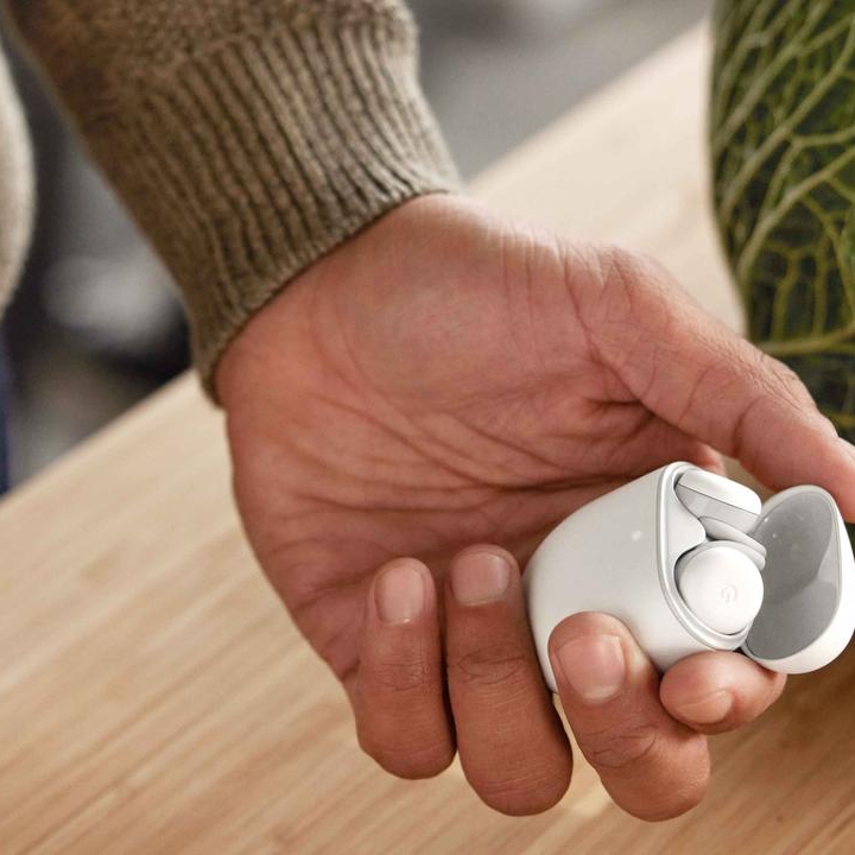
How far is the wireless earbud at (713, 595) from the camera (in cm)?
69.2
